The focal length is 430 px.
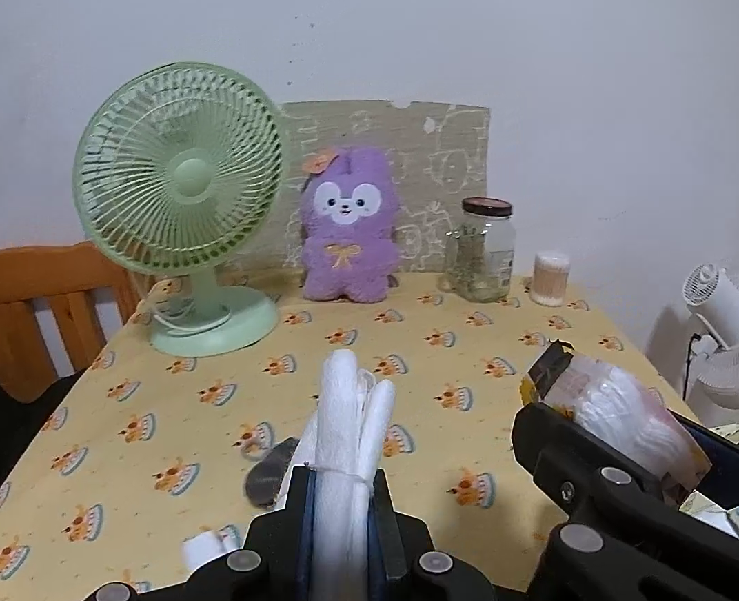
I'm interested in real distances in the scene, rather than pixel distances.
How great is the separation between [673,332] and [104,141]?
1.04m

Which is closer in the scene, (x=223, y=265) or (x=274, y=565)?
(x=274, y=565)

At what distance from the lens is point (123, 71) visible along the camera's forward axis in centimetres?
52.5

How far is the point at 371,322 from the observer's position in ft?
1.75

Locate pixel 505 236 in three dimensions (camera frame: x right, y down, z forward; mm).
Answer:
(188, -92, 566)

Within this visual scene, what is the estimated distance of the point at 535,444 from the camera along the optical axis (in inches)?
4.22

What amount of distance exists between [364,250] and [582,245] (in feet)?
1.34

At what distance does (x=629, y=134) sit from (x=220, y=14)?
689mm

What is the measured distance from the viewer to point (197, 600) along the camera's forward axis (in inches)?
2.10

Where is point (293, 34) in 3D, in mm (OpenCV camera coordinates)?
(-101, -402, 538)

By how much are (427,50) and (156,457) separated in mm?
632

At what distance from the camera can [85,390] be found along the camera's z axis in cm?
39.2

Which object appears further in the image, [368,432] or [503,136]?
[503,136]

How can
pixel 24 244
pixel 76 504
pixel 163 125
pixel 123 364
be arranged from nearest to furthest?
pixel 76 504, pixel 163 125, pixel 123 364, pixel 24 244

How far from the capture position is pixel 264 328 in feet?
1.67

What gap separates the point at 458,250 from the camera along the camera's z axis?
0.58 meters

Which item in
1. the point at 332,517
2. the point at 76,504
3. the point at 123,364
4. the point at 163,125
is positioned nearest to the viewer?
the point at 332,517

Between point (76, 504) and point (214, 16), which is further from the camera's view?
point (214, 16)

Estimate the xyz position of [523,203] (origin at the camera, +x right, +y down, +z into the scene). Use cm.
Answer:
(25.5, -16.6, 66.4)

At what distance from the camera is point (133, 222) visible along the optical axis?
0.34 metres

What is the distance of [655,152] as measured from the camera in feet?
2.05

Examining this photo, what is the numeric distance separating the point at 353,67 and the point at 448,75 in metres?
0.14

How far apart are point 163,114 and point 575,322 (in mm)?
554
